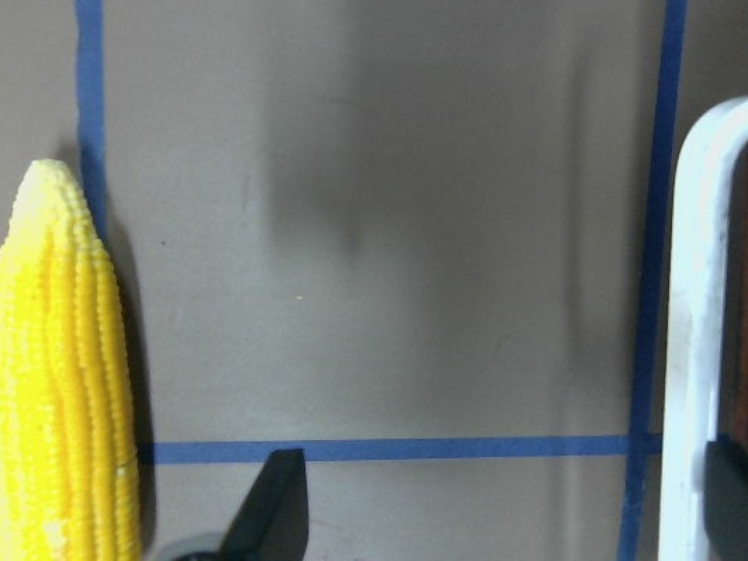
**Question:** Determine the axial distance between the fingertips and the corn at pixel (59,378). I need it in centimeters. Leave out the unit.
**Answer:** 6.6

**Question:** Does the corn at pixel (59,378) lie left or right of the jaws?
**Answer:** left

